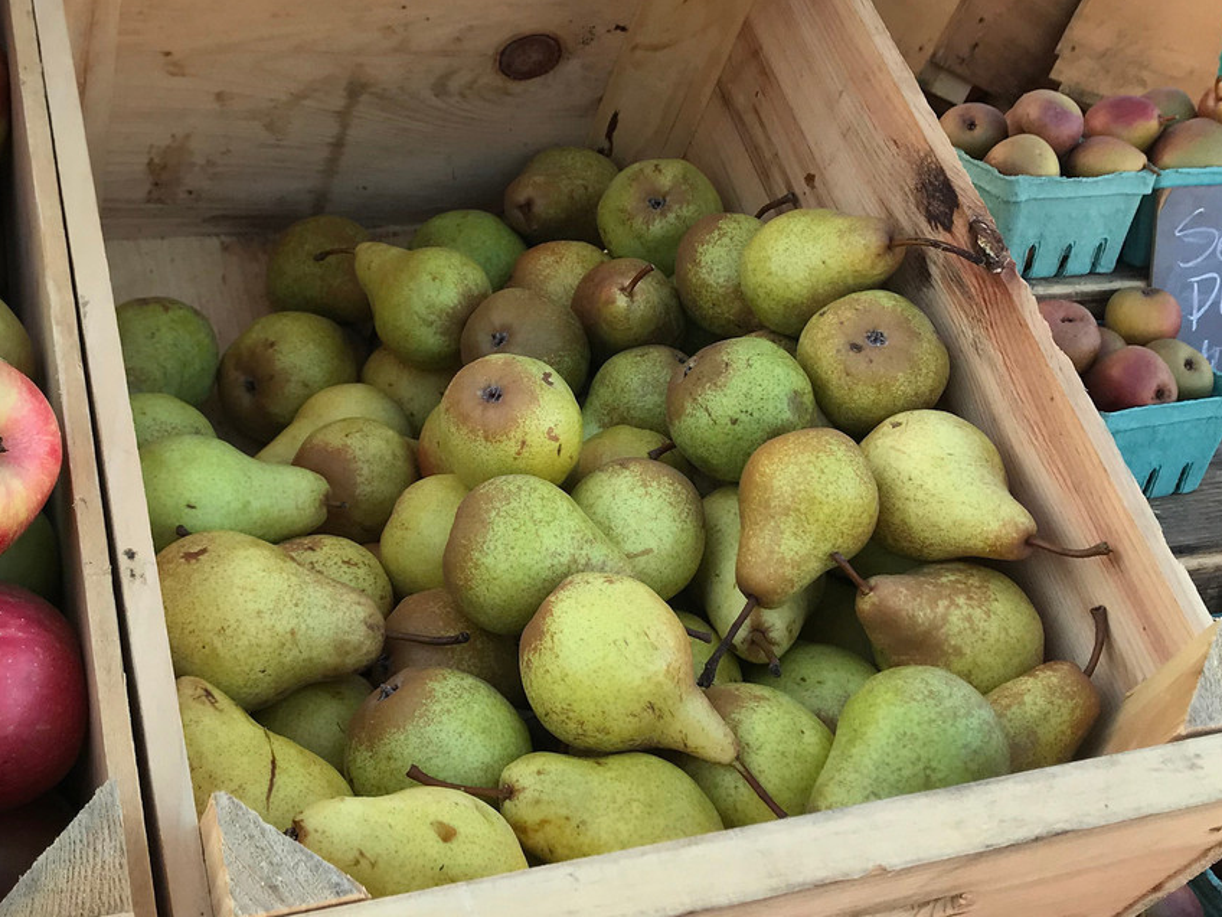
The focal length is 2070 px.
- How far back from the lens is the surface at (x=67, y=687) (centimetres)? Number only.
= 70.9
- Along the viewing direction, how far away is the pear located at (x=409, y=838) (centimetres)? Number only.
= 69.9
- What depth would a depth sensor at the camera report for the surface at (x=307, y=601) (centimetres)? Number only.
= 80.0
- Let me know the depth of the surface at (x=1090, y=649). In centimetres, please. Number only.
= 81.4
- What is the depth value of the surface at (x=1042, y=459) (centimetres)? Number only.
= 84.6
